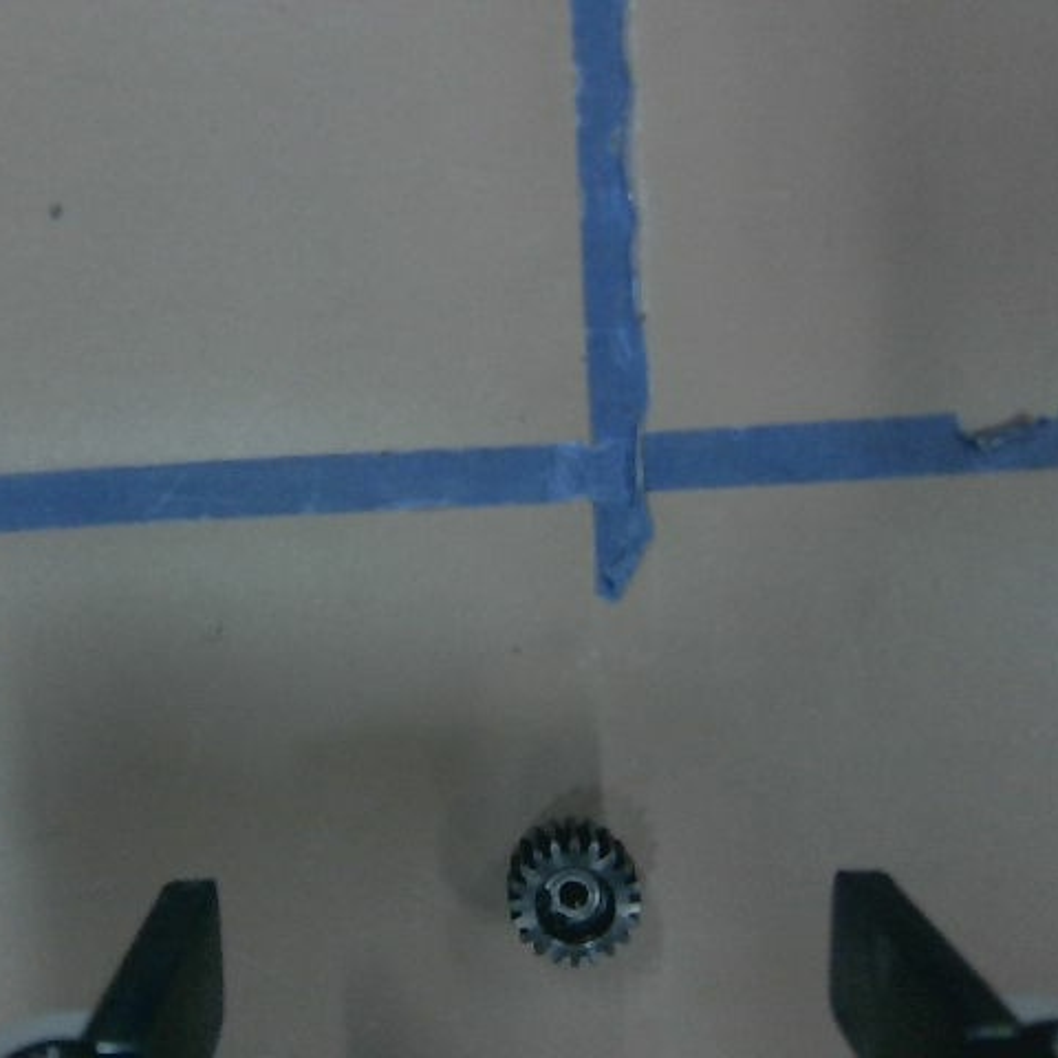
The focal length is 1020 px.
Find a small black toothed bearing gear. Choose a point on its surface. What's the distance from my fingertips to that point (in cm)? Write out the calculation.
Where the fingertips would meet: at (519, 899), depth ≈ 16.0 cm
Small black toothed bearing gear: at (574, 887), depth ≈ 17.3 cm
Forward = object depth - fingertip depth = 17.3 - 16.0 = 1.3 cm
Right of the fingertips ≈ 1.0 cm
Down from the fingertips ≈ 0.2 cm
Total distance = √(forward² + right² + down²) = √(1.3² + 1.0² + 0.2²) = 1.7 cm
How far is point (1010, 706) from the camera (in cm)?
17.1
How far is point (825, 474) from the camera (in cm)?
16.9
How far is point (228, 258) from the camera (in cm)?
17.2
